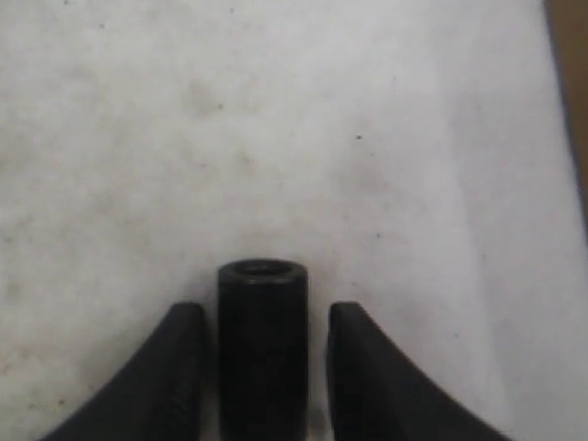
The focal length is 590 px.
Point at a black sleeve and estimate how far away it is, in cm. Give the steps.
Pixel: (264, 356)
Opposite edges: (217, 357), (309, 357)
Size in pixels = 309 - 217 = 92 px
Physical size ≈ 1.6 cm
Distance = focal length * physical size / size in pixels = 590 * 1.6 / 92 = 10.3 cm
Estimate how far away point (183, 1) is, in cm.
10.9
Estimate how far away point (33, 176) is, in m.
0.106
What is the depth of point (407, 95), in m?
0.120
